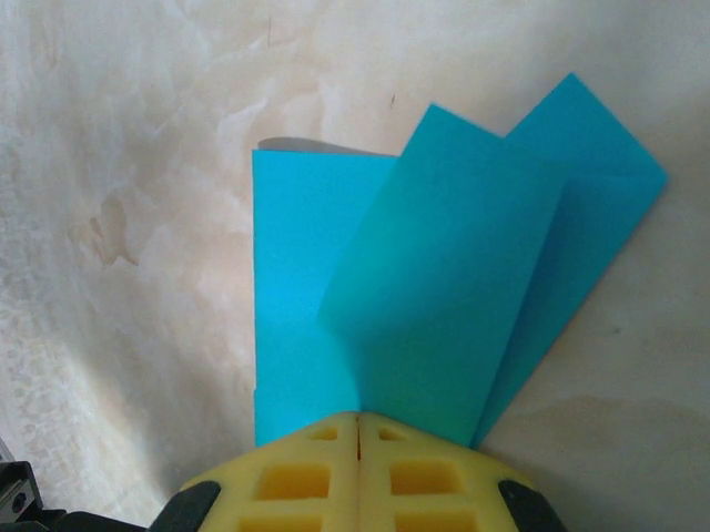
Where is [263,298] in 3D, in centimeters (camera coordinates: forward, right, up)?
(10.7, -2.2, -0.7)

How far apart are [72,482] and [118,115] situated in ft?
0.975

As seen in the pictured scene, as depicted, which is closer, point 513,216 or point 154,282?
point 513,216

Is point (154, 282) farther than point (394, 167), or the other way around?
point (154, 282)

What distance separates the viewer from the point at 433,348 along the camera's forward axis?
7.6 centimetres

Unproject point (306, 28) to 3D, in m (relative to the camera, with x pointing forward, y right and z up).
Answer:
(0.084, -0.009, 0.047)

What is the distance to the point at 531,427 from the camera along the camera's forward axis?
6.8cm

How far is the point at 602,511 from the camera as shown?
0.063 meters

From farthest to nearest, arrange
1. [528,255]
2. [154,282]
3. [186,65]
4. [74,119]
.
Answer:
[74,119], [154,282], [186,65], [528,255]

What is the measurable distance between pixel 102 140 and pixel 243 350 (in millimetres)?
102

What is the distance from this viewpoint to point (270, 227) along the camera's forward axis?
3.90 inches

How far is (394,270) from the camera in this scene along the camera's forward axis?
0.078m

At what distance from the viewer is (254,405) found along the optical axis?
0.389ft

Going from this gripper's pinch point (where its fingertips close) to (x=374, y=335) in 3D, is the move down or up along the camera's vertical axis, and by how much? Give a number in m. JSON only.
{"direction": "up", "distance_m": 0.023}

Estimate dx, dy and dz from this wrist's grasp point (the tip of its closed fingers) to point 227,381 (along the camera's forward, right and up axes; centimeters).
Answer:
(3.7, -3.9, 0.2)

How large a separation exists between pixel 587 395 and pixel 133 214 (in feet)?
0.491

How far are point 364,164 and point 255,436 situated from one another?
0.083 metres

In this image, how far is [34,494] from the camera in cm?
15.3

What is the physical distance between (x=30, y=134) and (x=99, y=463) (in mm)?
187

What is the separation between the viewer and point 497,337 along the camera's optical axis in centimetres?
6.7

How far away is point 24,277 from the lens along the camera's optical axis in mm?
293

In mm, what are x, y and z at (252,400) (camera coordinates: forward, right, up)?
(123, -29, -37)

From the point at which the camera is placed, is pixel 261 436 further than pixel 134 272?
No

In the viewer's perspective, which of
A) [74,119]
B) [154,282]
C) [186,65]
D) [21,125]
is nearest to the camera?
[186,65]

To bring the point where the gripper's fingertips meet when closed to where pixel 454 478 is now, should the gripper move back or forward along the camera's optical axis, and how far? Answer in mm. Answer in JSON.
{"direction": "back", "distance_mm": 25}

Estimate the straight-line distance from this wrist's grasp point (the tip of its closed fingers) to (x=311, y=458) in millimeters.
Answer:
24
